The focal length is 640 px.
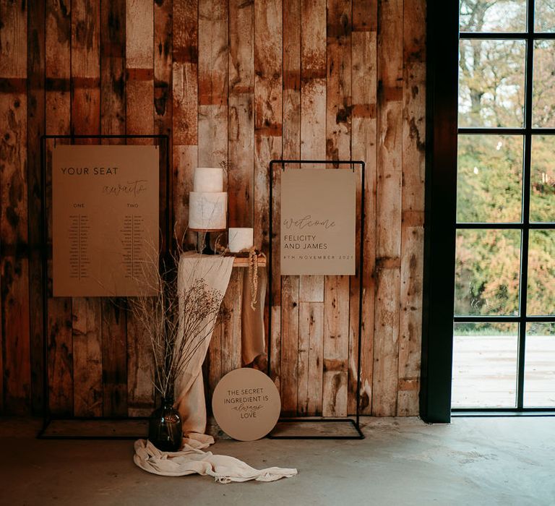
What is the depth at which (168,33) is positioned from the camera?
11.1 ft

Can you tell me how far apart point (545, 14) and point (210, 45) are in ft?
5.96

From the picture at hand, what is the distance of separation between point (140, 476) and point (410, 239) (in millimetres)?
1839

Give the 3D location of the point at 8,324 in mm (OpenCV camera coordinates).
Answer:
(-1478, 395, 3523)

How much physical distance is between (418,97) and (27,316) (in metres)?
2.44

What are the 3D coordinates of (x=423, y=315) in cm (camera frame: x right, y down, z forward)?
(81, 35, 354)

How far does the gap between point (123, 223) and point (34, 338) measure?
84cm

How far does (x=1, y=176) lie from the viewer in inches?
136

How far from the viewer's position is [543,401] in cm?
365

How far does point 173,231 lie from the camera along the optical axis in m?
3.46

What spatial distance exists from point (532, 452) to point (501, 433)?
24 cm

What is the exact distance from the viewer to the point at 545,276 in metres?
3.60

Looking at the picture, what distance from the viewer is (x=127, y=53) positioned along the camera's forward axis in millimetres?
3389

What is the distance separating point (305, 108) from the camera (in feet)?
11.3

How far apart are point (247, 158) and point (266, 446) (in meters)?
1.50

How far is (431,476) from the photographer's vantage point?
2.88 m

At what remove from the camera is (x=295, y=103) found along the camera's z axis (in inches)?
135

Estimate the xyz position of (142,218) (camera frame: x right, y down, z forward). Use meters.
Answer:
(-0.71, -0.18, 3.38)
